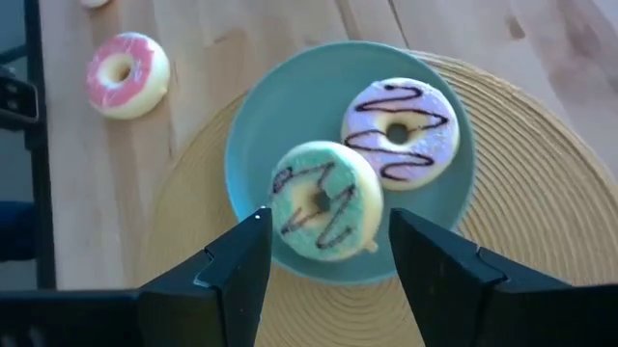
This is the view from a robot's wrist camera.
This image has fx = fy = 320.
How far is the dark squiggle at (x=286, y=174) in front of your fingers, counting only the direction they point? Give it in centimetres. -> 10.7 centimetres
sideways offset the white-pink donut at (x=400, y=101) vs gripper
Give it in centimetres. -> 5.5 centimetres right
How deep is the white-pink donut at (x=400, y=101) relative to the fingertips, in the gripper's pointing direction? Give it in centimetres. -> 13.1 centimetres
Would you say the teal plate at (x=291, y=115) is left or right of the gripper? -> Left
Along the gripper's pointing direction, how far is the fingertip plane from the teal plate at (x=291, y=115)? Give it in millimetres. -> 169 millimetres
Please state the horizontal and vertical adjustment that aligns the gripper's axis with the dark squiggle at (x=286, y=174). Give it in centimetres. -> 2.5 centimetres left, 2.2 centimetres down
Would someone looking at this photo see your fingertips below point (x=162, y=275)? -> No
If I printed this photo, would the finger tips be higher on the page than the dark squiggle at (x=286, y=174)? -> No
